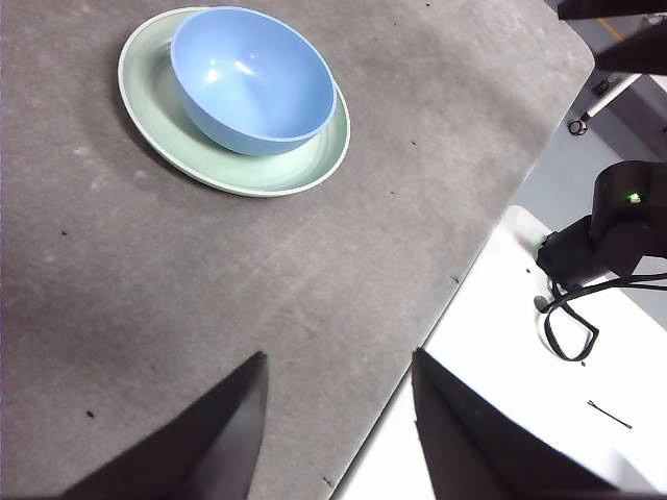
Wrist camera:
<question>Give the along-axis distance from the fingertip plane to the blue bowl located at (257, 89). In cm, please. Just the number.</question>
<answer>36.3</answer>
<question>Give the along-axis distance from the fingertip plane to the green plate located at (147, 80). In cm, please. Just the number.</question>
<answer>31.2</answer>
<question>Seen from my wrist camera, is the green plate above or below my line, and how far? In cm, please. Just the number. Use signs: + is up.</question>
<answer>6.5</answer>
<question>My fingers vs the blue bowl: how far apart, left to right? In cm, please. Just the number. Use signs: + is right.</question>
<answer>-7.9</answer>
<question>To grab the green plate, do I steer left or right?</question>
<answer>left</answer>
